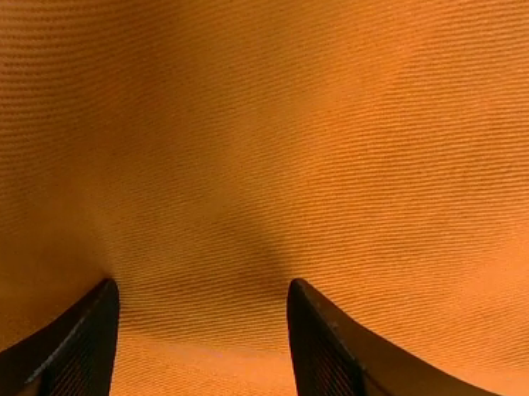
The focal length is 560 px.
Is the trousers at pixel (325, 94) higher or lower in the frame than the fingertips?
higher

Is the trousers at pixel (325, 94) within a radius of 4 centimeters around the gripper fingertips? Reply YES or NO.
NO

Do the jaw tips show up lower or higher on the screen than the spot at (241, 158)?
lower

